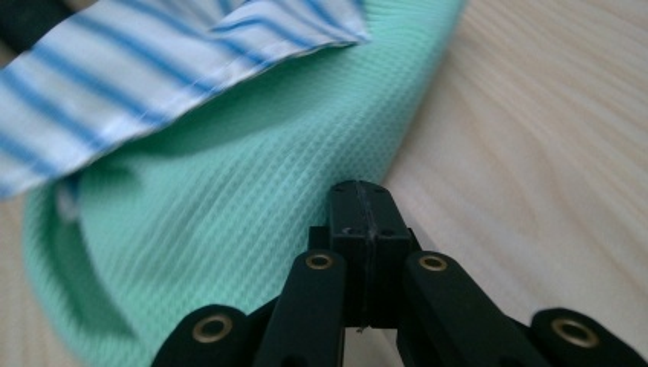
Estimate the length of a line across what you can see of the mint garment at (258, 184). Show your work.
Real size ~ 12.9 cm
Endpoints: (45, 307), (424, 90)
Size in pixels = sqrt((424 - 45)**2 + (307 - 90)**2) = 437 px
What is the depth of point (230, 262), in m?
0.083
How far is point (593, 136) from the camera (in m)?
0.123
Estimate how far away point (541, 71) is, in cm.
13.8
